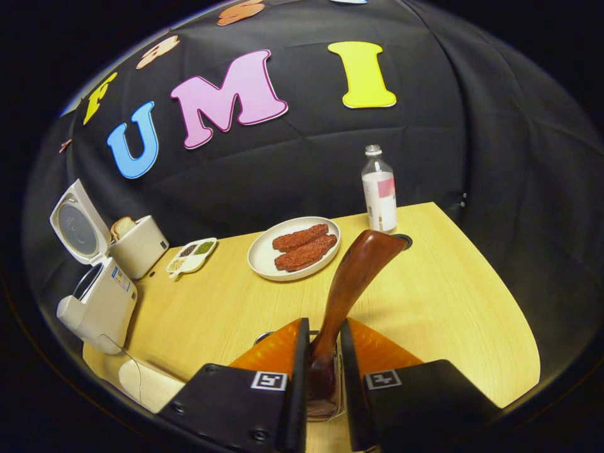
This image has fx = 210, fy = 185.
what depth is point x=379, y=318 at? 8.3 in
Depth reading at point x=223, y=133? 20.0 in
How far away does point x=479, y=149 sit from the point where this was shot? 15.7 in
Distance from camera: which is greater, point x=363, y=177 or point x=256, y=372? point x=363, y=177
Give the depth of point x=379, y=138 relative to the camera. 19.1 in
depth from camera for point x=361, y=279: 4.0 in
